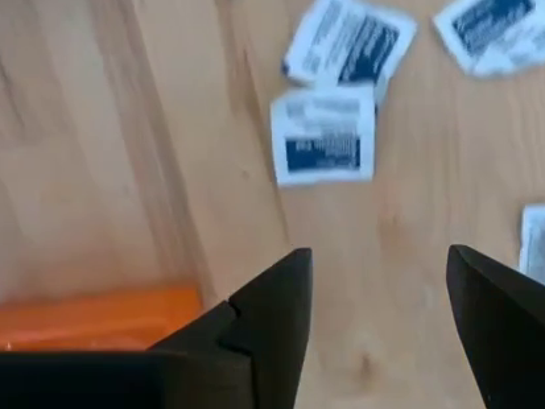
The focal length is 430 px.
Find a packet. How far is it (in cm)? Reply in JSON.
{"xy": [322, 116], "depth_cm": 20.8}
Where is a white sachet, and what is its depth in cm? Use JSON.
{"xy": [507, 31], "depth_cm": 19.9}
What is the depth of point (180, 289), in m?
0.23
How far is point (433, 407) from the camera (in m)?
0.25
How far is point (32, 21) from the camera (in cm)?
19.9
